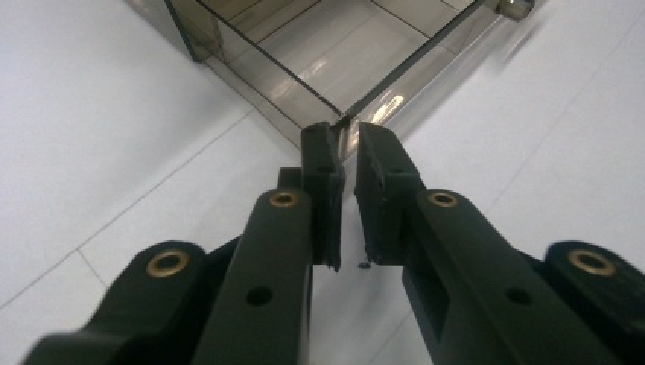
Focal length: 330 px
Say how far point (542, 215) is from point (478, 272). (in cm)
approx. 8.3cm
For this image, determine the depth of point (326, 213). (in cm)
approx. 7.9cm
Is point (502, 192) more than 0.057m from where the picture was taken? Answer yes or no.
yes
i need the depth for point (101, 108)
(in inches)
approx. 5.2in
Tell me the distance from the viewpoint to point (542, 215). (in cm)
approx. 11.7cm
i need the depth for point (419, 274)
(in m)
approx. 0.074m
